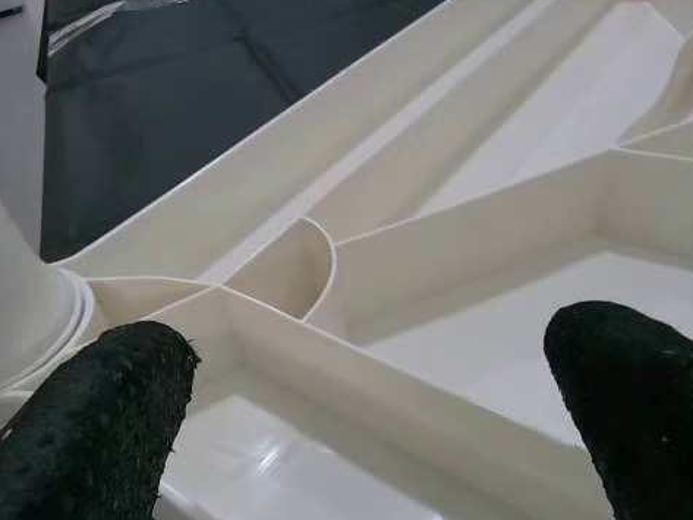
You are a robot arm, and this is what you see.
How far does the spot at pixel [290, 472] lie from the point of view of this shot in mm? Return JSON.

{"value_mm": 148}

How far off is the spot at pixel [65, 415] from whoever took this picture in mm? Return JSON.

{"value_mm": 66}

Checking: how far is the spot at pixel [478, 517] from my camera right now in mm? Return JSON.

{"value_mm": 134}

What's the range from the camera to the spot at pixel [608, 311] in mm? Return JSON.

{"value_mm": 89}

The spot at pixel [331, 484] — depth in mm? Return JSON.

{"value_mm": 145}

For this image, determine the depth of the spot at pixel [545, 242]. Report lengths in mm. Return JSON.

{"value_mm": 195}

